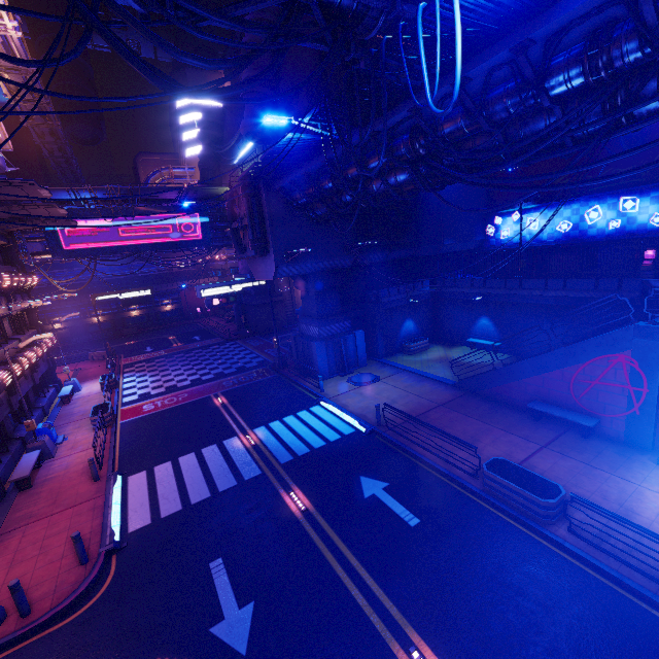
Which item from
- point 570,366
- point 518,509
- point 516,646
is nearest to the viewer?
point 516,646

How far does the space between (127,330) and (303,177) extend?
148ft

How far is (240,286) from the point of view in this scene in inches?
942

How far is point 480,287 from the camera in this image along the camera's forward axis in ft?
76.9

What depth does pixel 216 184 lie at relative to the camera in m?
37.1

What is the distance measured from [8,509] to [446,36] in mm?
21122

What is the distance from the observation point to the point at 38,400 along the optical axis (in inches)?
909

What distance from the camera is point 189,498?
1268 centimetres

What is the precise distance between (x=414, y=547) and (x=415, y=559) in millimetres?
393

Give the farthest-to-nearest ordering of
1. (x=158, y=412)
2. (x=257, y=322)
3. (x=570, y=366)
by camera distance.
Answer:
1. (x=257, y=322)
2. (x=158, y=412)
3. (x=570, y=366)

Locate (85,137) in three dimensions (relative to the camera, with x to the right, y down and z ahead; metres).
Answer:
(-43.12, -34.00, 58.34)

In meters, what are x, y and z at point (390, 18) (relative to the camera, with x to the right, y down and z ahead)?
(1.56, -7.94, 8.40)

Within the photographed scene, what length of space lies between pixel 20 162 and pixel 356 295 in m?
63.1

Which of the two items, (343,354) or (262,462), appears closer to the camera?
(262,462)

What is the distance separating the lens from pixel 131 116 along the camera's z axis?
245 feet

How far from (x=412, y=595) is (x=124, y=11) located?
47.1ft

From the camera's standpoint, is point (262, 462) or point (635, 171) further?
point (262, 462)

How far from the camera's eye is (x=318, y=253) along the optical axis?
2072cm

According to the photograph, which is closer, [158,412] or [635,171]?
[635,171]

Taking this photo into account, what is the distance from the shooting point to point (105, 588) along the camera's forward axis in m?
9.41

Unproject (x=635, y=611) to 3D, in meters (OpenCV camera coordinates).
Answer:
(6.81, 6.26, 7.33)

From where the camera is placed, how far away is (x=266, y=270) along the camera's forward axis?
20656 millimetres

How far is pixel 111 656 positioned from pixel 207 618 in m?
2.14
